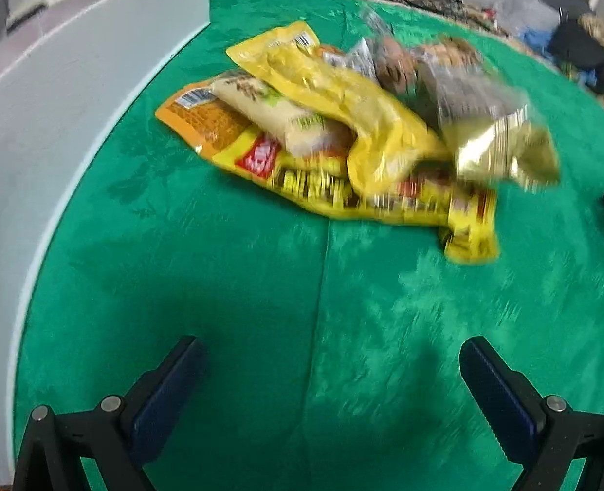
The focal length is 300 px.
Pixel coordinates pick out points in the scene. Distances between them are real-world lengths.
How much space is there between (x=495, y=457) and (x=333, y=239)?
0.14 m

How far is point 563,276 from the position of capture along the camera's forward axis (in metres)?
0.14

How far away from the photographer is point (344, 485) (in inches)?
3.60

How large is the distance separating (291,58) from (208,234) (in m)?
0.12

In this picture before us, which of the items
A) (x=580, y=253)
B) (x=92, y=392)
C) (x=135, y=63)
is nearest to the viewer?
(x=92, y=392)

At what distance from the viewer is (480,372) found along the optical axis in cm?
8.4

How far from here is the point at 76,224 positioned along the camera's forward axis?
14.3cm

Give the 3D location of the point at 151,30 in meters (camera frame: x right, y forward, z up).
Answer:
(-0.140, 0.191, 0.189)

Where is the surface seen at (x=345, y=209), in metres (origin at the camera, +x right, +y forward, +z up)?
(0.022, 0.148, 0.018)

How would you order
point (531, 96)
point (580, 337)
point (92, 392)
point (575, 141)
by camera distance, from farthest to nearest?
point (531, 96) → point (575, 141) → point (580, 337) → point (92, 392)

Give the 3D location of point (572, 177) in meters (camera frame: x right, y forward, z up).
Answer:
(0.265, 0.202, 0.071)

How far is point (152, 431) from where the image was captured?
0.214 feet

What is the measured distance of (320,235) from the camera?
14.8cm

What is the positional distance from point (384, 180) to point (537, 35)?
145.2 cm

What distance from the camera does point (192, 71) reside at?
0.23 metres

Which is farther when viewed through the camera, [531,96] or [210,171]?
[531,96]

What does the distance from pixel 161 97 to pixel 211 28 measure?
17.3 centimetres

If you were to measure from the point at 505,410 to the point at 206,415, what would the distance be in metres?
0.11

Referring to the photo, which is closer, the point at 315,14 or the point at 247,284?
the point at 247,284

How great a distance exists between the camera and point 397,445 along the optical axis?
0.10 m

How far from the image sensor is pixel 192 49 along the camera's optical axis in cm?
25.7
